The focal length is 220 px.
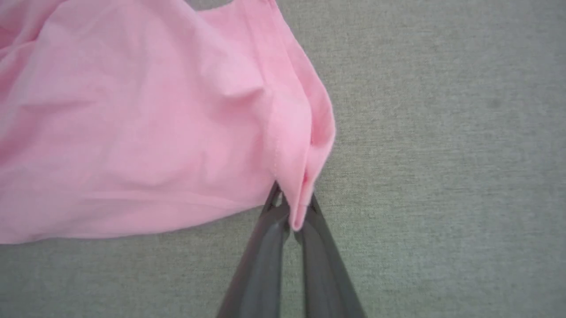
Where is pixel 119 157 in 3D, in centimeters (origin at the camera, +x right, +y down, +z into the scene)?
(-9.2, 0.0, 12.1)

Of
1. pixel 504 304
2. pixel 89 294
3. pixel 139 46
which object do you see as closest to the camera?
pixel 504 304

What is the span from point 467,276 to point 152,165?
0.170 meters

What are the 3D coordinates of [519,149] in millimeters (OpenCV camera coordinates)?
(125, -4, 110)

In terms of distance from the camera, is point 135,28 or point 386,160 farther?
point 135,28

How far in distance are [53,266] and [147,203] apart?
7.3cm

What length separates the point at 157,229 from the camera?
0.399ft

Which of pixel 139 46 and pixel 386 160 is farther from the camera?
pixel 139 46

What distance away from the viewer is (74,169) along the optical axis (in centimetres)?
12.7

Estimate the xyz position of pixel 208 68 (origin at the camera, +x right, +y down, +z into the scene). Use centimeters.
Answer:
(-4.3, -5.2, 12.6)

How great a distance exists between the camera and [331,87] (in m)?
0.128

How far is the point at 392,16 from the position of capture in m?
0.139

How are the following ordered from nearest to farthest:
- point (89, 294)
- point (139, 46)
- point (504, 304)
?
point (504, 304) < point (89, 294) < point (139, 46)

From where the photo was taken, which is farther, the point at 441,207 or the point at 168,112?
the point at 168,112

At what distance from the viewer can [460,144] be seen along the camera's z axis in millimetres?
114

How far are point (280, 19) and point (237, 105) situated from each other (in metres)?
0.065

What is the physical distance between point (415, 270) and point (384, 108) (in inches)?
3.34

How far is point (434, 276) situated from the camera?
0.336 ft

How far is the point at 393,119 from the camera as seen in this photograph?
0.394ft

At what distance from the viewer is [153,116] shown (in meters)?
0.129

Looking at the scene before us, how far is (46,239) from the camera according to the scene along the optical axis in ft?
0.419

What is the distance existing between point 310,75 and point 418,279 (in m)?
0.120

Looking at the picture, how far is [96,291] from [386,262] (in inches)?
6.25
